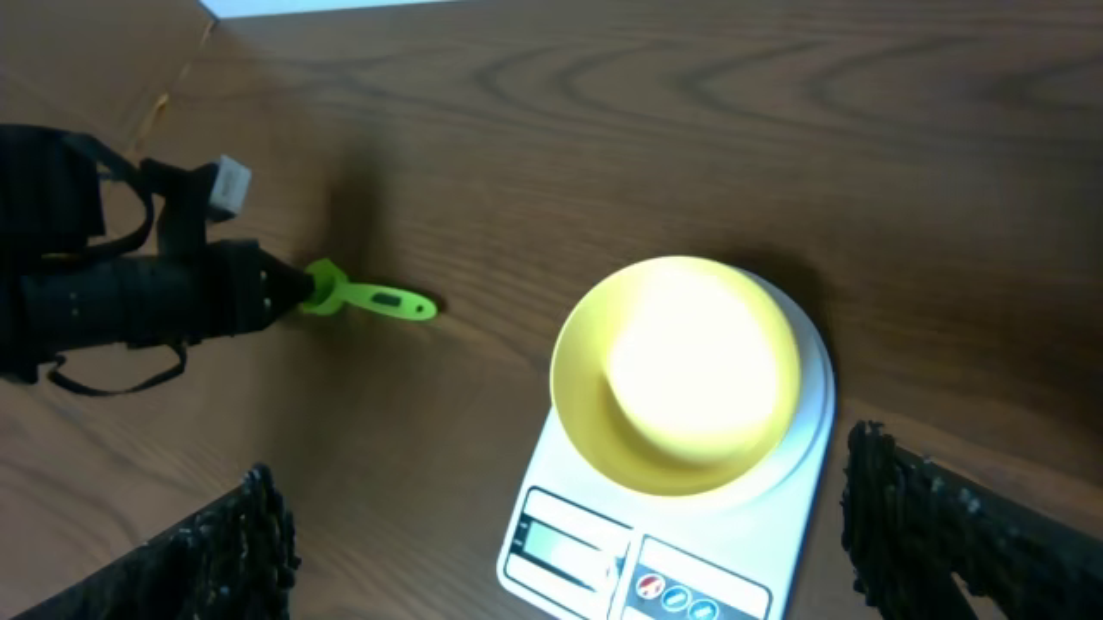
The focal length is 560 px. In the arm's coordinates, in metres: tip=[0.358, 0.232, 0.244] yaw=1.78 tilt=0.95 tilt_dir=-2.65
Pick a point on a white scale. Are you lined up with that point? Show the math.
White scale: at (617, 553)
Spot straight below the gripper: (709, 566)
Error right in the image ≈ -0.049 m
Error up in the image ≈ 0.007 m
Image right, in the arm's axes = (cos(yaw), sin(yaw)) = (cos(1.78), sin(1.78)) = (-0.208, 0.978)
Image up, in the arm's axes = (-sin(yaw), cos(yaw)) = (-0.978, -0.208)
Move = error right × image right + error up × image up = -0.049 × (-0.208, 0.978) + 0.007 × (-0.978, -0.208) = (0.003, -0.049) m
Target = tip + move = (0.358, 0.232) + (0.003, -0.049) = (0.361, 0.183) m
Distance to move = √(0.003² + (-0.049)²) = 0.049 m
Lined up (within 0.02 m)? 0.049 ≥ 0.02, so no
